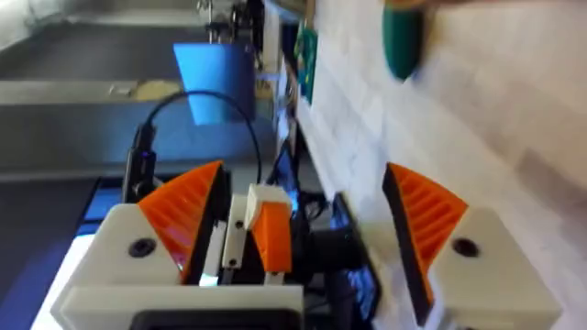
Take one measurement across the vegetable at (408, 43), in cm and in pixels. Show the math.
True span: about 3.5 cm
Edge pixels: (385, 42), (422, 44)
Span in pixels = sqrt((422 - 385)^2 + (44 - 42)^2) = 37 px
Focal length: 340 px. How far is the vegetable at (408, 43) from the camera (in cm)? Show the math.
Depth = focal length * true span / span in pixels = 340 * 3.5 / 37 = 32.2 cm
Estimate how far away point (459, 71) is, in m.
0.272
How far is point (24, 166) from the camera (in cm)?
396.9
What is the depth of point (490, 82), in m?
0.239
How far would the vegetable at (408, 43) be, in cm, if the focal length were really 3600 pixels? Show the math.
Depth = focal length * true span / span in pixels = 3600 * 3.5 / 37 = 340.5 cm
